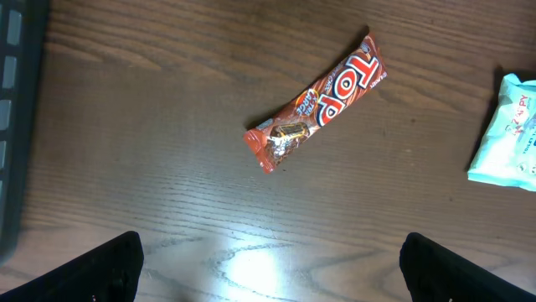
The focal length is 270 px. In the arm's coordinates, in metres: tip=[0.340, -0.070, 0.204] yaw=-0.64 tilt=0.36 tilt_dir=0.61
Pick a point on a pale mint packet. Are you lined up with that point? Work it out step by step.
Pale mint packet: at (503, 164)
Where the gripper would land: (246, 160)
Error right in the image ≈ 0.316 m
Error up in the image ≈ -0.006 m
Image right, in the arm's axes = (cos(yaw), sin(yaw)) = (cos(-0.64), sin(-0.64)) = (0.802, -0.597)
Image up, in the arm's axes = (-sin(yaw), cos(yaw)) = (0.597, 0.802)
Move = error right × image right + error up × image up = 0.316 × (0.802, -0.597) + (-0.006) × (0.597, 0.802) = (0.250, -0.193) m
New position = tip + move = (0.340, -0.070) + (0.250, -0.193) = (0.590, -0.263) m
Distance to move = √(0.250² + (-0.193)²) = 0.316 m
Lined up (within 0.02 m)? 0.316 ≥ 0.02, so no
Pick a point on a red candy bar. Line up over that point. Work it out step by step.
Red candy bar: at (280, 134)
Where the gripper would land: (246, 160)
Error right in the image ≈ 0.033 m
Error up in the image ≈ 0.031 m
Image right, in the arm's axes = (cos(yaw), sin(yaw)) = (cos(-0.64), sin(-0.64)) = (0.802, -0.597)
Image up, in the arm's axes = (-sin(yaw), cos(yaw)) = (0.597, 0.802)
Move = error right × image right + error up × image up = 0.033 × (0.802, -0.597) + 0.031 × (0.597, 0.802) = (0.045, 0.005) m
New position = tip + move = (0.340, -0.070) + (0.045, 0.005) = (0.385, -0.065) m
Distance to move = √(0.045² + 0.005²) = 0.045 m
Lined up already (within 0.02 m)? 0.045 ≥ 0.02, so no
